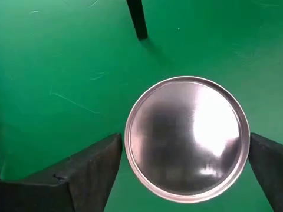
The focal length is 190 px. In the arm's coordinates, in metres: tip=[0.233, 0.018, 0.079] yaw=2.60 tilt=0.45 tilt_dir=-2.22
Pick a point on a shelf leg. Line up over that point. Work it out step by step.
Shelf leg: pixel (136, 21)
Going straight down, the gripper lands at: (185, 140)
Error right in the image ~ -0.038 m
Error up in the image ~ 0.117 m
Image right, in the arm's axes = (cos(yaw), sin(yaw)) = (cos(2.60), sin(2.60)) = (-0.857, 0.516)
Image up, in the arm's axes = (-sin(yaw), cos(yaw)) = (-0.516, -0.857)
Move = error right * image right + error up * image up = -0.038 * (-0.857, 0.516) + 0.117 * (-0.516, -0.857) = (-0.028, -0.120) m
New position = tip + move = (0.233, 0.018) + (-0.028, -0.120) = (0.205, -0.102) m
Length of the move = sqrt((-0.028)**2 + (-0.120)**2) = 0.123 m
Lined up to begin with (within 0.02 m)? 0.123 >= 0.02, so no
